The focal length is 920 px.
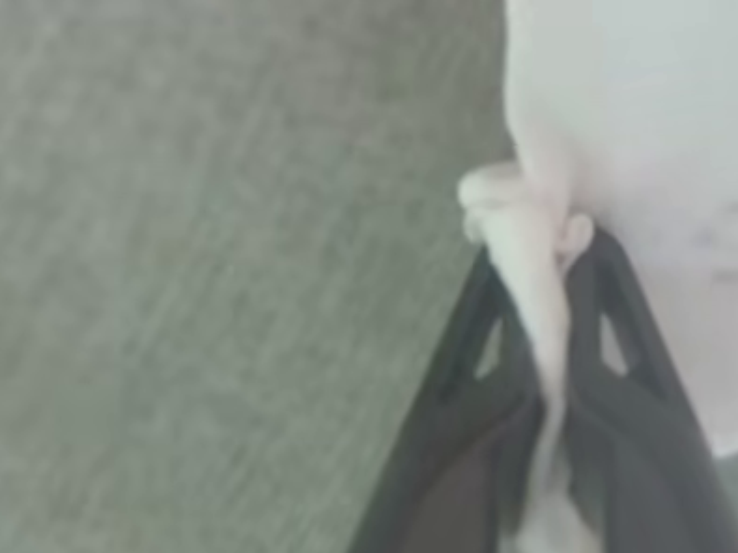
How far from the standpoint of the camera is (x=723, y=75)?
0.303ft

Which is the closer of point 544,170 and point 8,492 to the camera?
point 544,170

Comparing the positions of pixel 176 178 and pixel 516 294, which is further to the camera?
pixel 176 178

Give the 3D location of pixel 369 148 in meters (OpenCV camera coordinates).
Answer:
(0.000, -0.015, 0.107)

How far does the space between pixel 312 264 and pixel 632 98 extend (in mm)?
42

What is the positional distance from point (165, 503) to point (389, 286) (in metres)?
0.042

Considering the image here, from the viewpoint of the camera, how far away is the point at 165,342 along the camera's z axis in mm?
120

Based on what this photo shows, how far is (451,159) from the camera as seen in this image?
0.105 m

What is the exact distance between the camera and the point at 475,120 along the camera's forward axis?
4.06 inches

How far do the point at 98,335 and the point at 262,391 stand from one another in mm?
21

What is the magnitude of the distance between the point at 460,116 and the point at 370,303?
2.5 centimetres

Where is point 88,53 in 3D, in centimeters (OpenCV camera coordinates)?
(-3.1, -2.6, 11.2)

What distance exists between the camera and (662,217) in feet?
0.322

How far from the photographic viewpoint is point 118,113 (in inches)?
4.44

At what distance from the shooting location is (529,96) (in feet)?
0.321

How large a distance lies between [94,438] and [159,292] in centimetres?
2.2

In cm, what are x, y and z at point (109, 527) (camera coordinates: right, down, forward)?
(-3.2, 3.2, 13.0)

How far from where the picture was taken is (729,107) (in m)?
0.093

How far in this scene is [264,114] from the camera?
109 millimetres

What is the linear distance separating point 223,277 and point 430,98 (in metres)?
0.033
